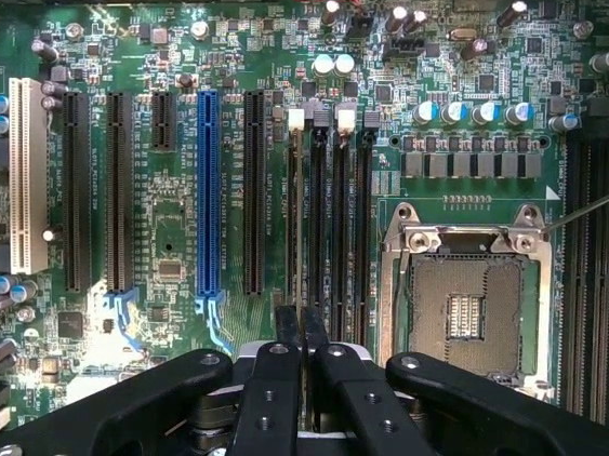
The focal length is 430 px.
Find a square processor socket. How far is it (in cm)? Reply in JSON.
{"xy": [468, 304], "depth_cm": 19.0}
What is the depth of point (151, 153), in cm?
19.4
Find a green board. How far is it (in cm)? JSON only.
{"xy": [176, 293], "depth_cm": 19.6}
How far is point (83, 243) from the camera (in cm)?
19.1
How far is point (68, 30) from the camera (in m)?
0.193
